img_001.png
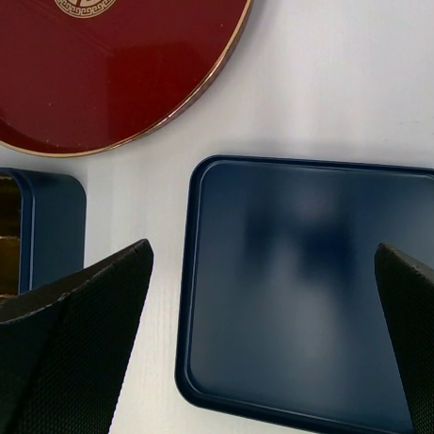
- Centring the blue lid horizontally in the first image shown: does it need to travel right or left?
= left
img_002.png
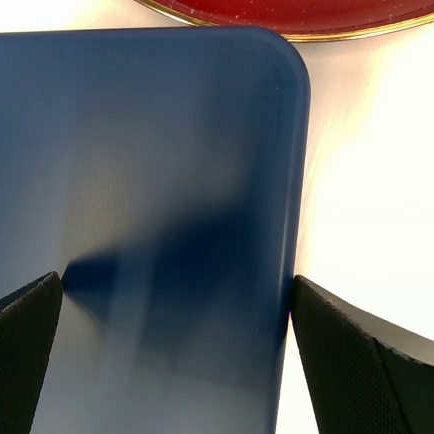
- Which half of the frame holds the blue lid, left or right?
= left
